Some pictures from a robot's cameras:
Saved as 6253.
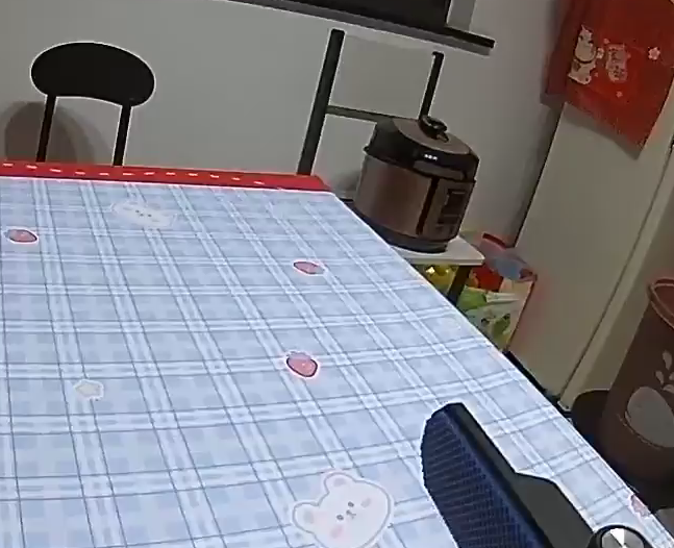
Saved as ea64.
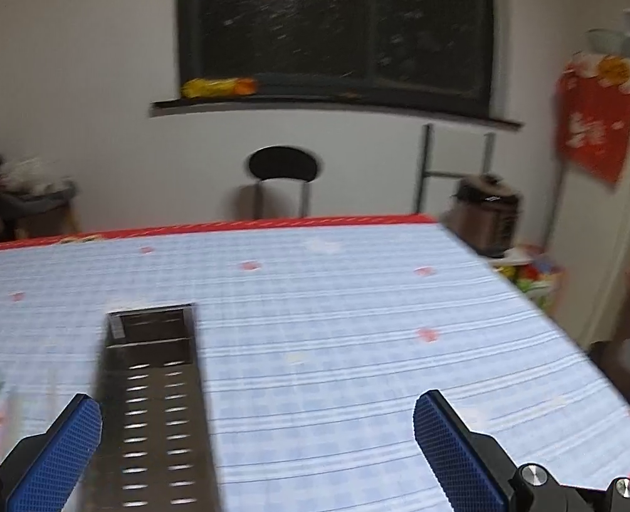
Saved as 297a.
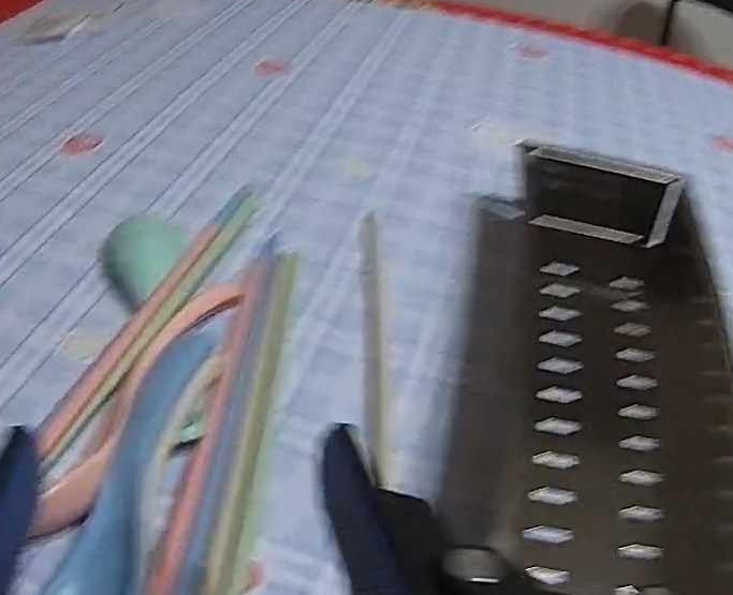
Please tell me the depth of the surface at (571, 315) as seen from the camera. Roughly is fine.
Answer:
approx. 1 ft
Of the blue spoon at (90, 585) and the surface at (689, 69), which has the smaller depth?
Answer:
the blue spoon at (90, 585)
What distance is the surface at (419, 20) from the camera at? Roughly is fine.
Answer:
approx. 2 ft
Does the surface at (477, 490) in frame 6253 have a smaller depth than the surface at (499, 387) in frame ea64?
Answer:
yes
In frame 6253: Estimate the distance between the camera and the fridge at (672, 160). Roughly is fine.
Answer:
approx. 5 ft
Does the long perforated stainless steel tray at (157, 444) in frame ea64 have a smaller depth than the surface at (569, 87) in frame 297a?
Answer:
yes
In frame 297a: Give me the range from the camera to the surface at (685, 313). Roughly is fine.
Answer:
approx. 1 ft
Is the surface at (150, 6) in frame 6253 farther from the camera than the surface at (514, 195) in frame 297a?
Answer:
yes
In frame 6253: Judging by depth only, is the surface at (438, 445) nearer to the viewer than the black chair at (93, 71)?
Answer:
yes
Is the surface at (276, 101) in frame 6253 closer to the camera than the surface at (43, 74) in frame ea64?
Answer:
no
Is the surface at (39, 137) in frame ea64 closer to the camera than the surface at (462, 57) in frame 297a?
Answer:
no
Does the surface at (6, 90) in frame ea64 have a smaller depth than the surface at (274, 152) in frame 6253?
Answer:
yes
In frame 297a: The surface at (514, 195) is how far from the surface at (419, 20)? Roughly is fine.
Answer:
approx. 1 ft
